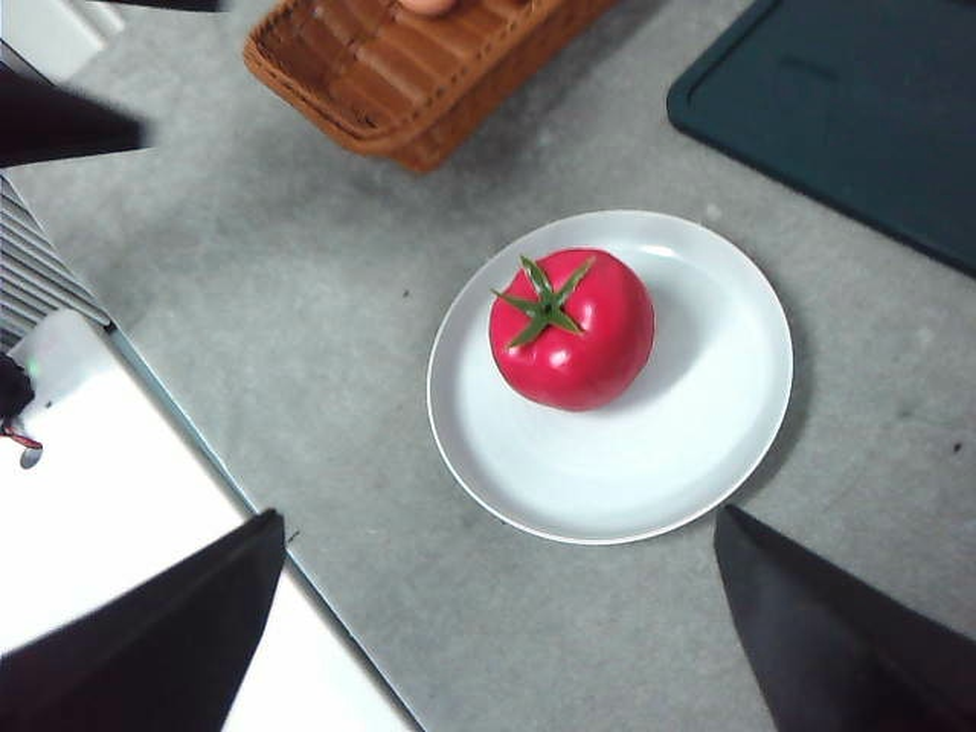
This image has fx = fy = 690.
The physical width of the plate comes out to 18.5 cm.
The estimated distance from the plate at (671, 443) to the tomato at (572, 327) is 8.1 cm.
